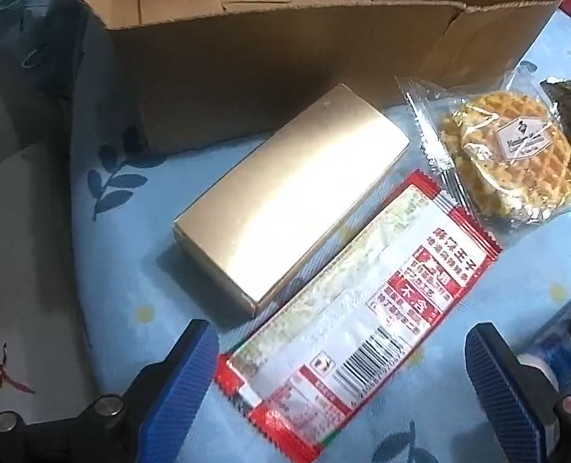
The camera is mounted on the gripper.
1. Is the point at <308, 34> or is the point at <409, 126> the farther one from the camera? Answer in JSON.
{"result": "point at <409, 126>"}
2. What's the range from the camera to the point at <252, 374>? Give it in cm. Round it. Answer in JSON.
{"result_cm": 15}
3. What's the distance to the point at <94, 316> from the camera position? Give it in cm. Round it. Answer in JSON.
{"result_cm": 16}
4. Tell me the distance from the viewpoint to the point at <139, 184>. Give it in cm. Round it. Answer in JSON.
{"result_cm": 18}
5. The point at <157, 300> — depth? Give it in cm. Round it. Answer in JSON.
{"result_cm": 16}
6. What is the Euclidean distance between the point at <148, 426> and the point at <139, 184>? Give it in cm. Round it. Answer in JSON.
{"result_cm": 13}
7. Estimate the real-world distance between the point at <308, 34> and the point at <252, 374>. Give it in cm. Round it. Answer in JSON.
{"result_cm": 13}
